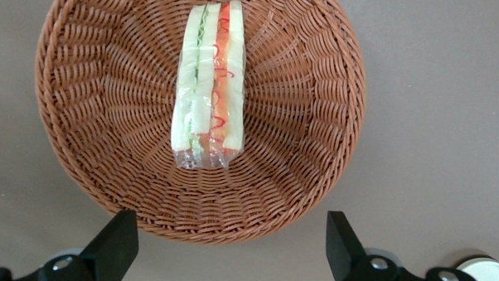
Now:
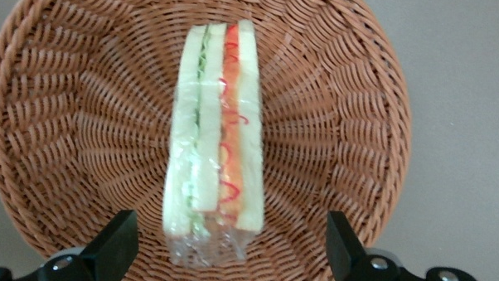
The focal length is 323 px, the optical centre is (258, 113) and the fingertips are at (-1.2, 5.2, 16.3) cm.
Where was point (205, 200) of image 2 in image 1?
[200, 126]
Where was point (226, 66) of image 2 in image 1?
[219, 36]
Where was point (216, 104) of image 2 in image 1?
[210, 62]
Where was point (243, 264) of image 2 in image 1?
[237, 201]
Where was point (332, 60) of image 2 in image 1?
[306, 32]
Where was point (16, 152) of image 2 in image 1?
[60, 105]
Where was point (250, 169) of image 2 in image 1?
[233, 107]
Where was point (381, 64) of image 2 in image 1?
[340, 33]
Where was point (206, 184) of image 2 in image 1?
[201, 116]
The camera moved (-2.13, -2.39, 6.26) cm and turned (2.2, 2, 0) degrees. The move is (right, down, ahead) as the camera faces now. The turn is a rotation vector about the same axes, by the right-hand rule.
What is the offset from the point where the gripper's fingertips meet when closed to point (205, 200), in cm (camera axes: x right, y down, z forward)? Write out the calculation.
In image 1: (200, 126)
Lens distortion: small
Corrected for the turn = (200, 126) rotated by (-2.2, -2, 0) degrees = (188, 139)
Parallax in y = 139 − 200 = -61 px
Pixels from centre = 139 − 113 = 26 px
Depth = (focal length × move down − pixels from centre × move ahead) / parallax = (323 × (-2.39) − 26 × 6.26) / (-61) = (-771.97 − 162.76) / (-61) = -934.73 / (-61) = 15.3 cm
Right of the camera = (x − centre x) × depth / focal length = (205 − 258) × 15.3 / 323 = -2.5 cm
Down from the camera = (y − centre y) × depth / focal length = (200 − 113) × 15.3 / 323 = 4.1 cm
Offset = (right, down, depth) − fingertips = (-2.5, 4.1, 15.3) − (-1.2, 5.2, 16.3) = (-1.3, -1.1, -1.0) cm
Between the fingers? maybe
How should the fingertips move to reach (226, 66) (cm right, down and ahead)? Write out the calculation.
In image 1: (219, 36)
Lens distortion: small
Corrected for the turn = (219, 36) rotated by (-2.2, -2, 0) degrees = (208, 49)
Parallax in x = 208 − 226 = -18 px
Pixels from centre = 208 − 258 = -50 px
Depth = (focal length × move right − pixels from centre × move ahead) / parallax = (323 × (-2.13) − (-50) × 6.26) / (-18) = (-687.99 − (-313)) / (-18) = -374.99 / (-18) = 20.8 cm
Right of the camera = (x − centre x) × depth / focal length = (226 − 258) × 20.8 / 323 = -2.1 cm
Down from the camera = (y − centre y) × depth / focal length = (66 − 113) × 20.8 / 323 = -3.0 cm
Offset = (right, down, depth) − fingertips = (-2.1, -3.0, 20.8) − (-1.2, 5.2, 16.3) = (-0.9, -8.2, 4.5) cm
Between the fingers? no
